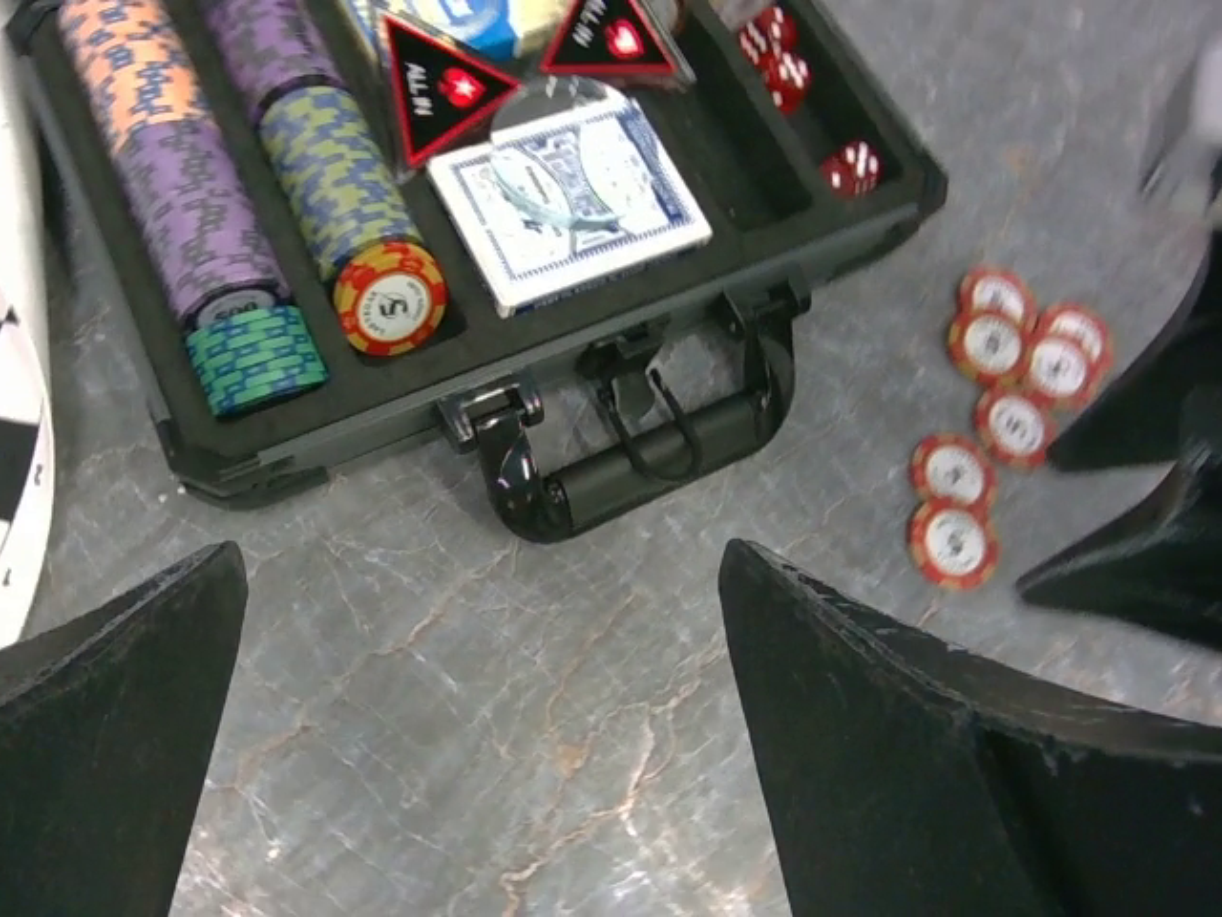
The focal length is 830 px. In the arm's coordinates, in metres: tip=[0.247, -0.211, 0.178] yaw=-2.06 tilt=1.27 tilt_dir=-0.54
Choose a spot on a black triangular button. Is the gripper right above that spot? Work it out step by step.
Black triangular button: at (447, 90)
Where the gripper would land: (411, 681)
Offset right in the image ≈ 0.001 m
Offset up in the image ≈ 0.205 m
Image right, in the arm's axes = (cos(yaw), sin(yaw)) = (cos(-2.06), sin(-2.06)) = (-0.470, -0.883)
Image up, in the arm's axes = (-sin(yaw), cos(yaw)) = (0.883, -0.470)
Move = offset right × image right + offset up × image up = 0.001 × (-0.470, -0.883) + 0.205 × (0.883, -0.470) = (0.181, -0.097) m
Goal = tip + move = (0.247, -0.211) + (0.181, -0.097) = (0.428, -0.308) m
Distance to move = √(0.181² + (-0.097)²) = 0.205 m
Lined up (within 0.02 m)? 0.205 ≥ 0.02, so no
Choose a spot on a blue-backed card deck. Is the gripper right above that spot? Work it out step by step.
Blue-backed card deck: at (543, 258)
Where the gripper would land: (411, 681)
Offset right in the image ≈ 0.038 m
Offset up in the image ≈ 0.140 m
Image right, in the arm's axes = (cos(yaw), sin(yaw)) = (cos(-2.06), sin(-2.06)) = (-0.470, -0.883)
Image up, in the arm's axes = (-sin(yaw), cos(yaw)) = (0.883, -0.470)
Move = offset right × image right + offset up × image up = 0.038 × (-0.470, -0.883) + 0.140 × (0.883, -0.470) = (0.106, -0.099) m
Goal = tip + move = (0.247, -0.211) + (0.106, -0.099) = (0.353, -0.310) m
Distance to move = √(0.106² + (-0.099)²) = 0.145 m
Lined up (within 0.02 m)? 0.145 ≥ 0.02, so no
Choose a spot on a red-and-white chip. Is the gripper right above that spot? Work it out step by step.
Red-and-white chip: at (948, 533)
Where the gripper would land: (411, 681)
Offset right in the image ≈ 0.223 m
Offset up in the image ≈ 0.062 m
Image right, in the arm's axes = (cos(yaw), sin(yaw)) = (cos(-2.06), sin(-2.06)) = (-0.470, -0.883)
Image up, in the arm's axes = (-sin(yaw), cos(yaw)) = (0.883, -0.470)
Move = offset right × image right + offset up × image up = 0.223 × (-0.470, -0.883) + 0.062 × (0.883, -0.470) = (-0.050, -0.226) m
Goal = tip + move = (0.247, -0.211) + (-0.050, -0.226) = (0.197, -0.437) m
Distance to move = √((-0.050)² + (-0.226)²) = 0.231 m
Lined up (within 0.02 m)? 0.231 ≥ 0.02, so no
